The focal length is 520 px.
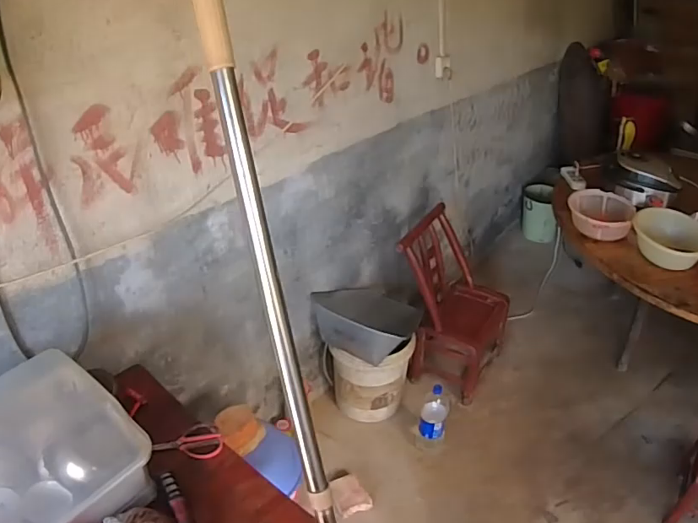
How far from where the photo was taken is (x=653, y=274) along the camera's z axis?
1.552m

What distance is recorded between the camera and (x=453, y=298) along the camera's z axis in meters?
2.061

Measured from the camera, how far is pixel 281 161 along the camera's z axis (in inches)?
57.80

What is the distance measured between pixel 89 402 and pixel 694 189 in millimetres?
2243

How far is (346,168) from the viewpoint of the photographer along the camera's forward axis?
1.734 metres

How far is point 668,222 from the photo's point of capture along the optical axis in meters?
1.674

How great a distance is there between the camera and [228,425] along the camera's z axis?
4.126 ft

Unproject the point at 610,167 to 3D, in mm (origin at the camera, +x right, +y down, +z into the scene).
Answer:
(1078, -364, 1901)

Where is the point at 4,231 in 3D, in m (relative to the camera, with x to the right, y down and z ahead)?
(-0.718, -0.056, 0.913)

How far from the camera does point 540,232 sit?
2978mm

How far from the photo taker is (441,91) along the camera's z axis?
203.1 cm

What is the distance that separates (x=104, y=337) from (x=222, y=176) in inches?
20.62

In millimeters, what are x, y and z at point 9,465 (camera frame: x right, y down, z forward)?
(-627, 402, 771)

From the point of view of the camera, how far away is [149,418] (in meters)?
1.138
